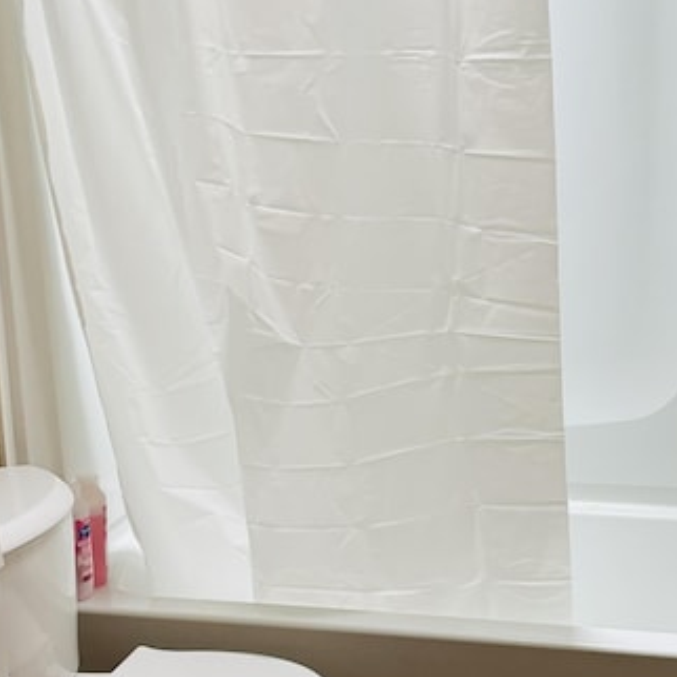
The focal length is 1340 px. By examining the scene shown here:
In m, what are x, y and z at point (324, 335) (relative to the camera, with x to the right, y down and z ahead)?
(-0.02, -0.01, 2.40)

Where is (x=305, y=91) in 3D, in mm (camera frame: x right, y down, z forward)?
(-55, -424, 2326)

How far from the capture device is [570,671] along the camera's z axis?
2.35 meters

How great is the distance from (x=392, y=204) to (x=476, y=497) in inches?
21.4

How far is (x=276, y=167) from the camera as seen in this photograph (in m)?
2.36

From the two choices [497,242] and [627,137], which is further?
[627,137]

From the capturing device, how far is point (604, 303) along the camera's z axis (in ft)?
9.89

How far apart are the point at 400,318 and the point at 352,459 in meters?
0.27

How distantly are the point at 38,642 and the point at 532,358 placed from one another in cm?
97

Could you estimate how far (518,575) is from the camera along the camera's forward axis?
2.41m

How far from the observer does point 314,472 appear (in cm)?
245

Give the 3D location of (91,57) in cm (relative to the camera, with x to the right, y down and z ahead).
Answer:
(-44, -50, 244)

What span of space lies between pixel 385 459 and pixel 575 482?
33.0 inches

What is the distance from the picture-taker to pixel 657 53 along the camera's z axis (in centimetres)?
286

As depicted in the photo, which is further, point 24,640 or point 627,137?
point 627,137

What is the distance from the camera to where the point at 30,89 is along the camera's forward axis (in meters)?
2.55

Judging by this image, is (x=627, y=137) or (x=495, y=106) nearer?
(x=495, y=106)

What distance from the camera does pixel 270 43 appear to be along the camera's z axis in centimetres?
232

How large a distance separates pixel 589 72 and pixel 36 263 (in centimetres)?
124

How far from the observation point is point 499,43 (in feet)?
7.28

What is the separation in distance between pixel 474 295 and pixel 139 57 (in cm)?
73
